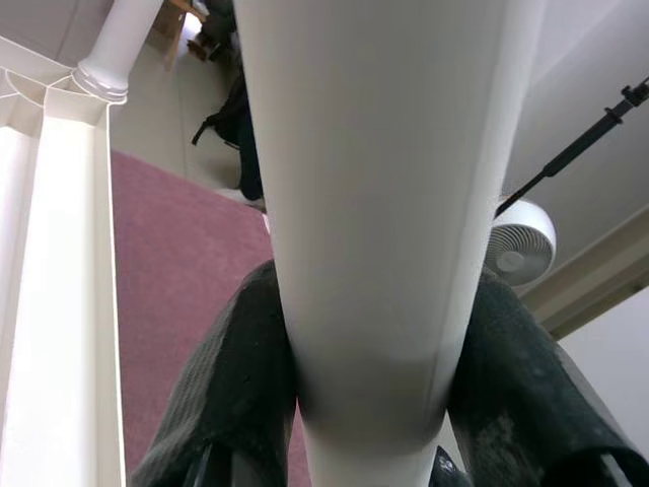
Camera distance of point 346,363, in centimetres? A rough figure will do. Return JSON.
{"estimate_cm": 6}

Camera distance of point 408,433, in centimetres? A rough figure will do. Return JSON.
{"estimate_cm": 7}

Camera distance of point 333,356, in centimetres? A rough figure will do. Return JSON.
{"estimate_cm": 6}

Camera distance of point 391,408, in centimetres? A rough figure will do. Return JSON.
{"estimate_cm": 7}

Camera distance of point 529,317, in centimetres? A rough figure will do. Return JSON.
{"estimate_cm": 7}

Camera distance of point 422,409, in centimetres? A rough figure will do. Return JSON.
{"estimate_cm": 7}

